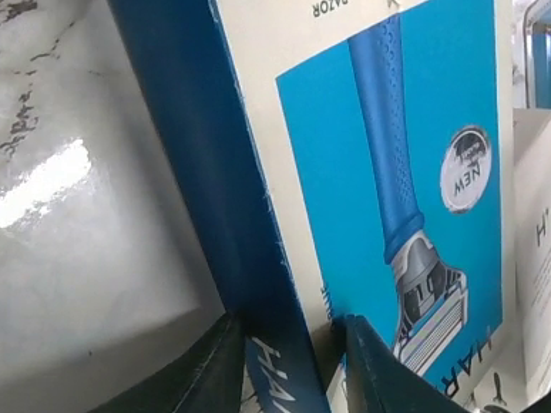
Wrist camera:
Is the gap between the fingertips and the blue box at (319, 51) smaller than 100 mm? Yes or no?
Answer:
yes
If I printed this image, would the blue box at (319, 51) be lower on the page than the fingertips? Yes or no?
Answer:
no
